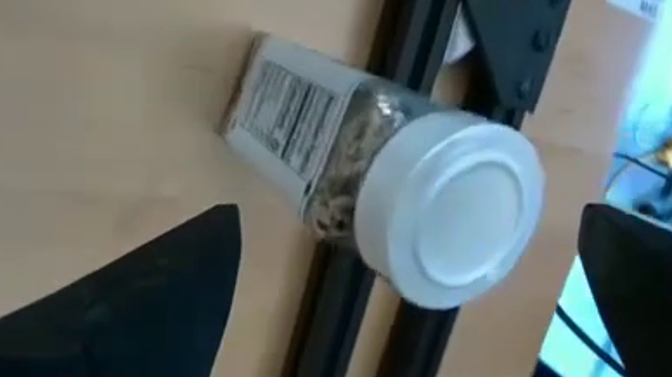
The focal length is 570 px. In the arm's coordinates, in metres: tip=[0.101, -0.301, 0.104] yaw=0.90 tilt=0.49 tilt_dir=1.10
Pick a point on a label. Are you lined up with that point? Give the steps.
Label: at (276, 109)
Spot straight below the gripper: (325, 170)
Gap right in the picture ≈ 0.001 m
Gap up in the picture ≈ 0.008 m
Picture right, in the arm's axes = (cos(yaw), sin(yaw)) = (cos(0.90), sin(0.90)) = (0.622, 0.783)
Picture up, in the arm's axes = (-sin(yaw), cos(yaw)) = (-0.783, 0.622)
Move = gap right × picture right + gap up × picture up = 0.001 × (0.622, 0.783) + 0.008 × (-0.783, 0.622) = (-0.006, 0.006) m
Target = tip + move = (0.101, -0.301) + (-0.006, 0.006) = (0.095, -0.295) m
Length of the move = √((-0.006)² + 0.006²) = 0.008 m
Lined up (within 0.02 m)? 0.008 < 0.02, so yes
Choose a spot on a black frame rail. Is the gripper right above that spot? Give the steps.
Black frame rail: at (329, 332)
Spot straight below the gripper: (325, 170)
Gap right in the picture ≈ 0.031 m
Gap up in the picture ≈ -0.099 m
Picture right, in the arm's axes = (cos(yaw), sin(yaw)) = (cos(0.90), sin(0.90)) = (0.622, 0.783)
Picture up, in the arm's axes = (-sin(yaw), cos(yaw)) = (-0.783, 0.622)
Move = gap right × picture right + gap up × picture up = 0.031 × (0.622, 0.783) + (-0.099) × (-0.783, 0.622) = (0.097, -0.037) m
Target = tip + move = (0.101, -0.301) + (0.097, -0.037) = (0.198, -0.338) m
Length of the move = √(0.097² + (-0.037)²) = 0.104 m
Lined up (within 0.02 m)? 0.104 ≥ 0.02, so no
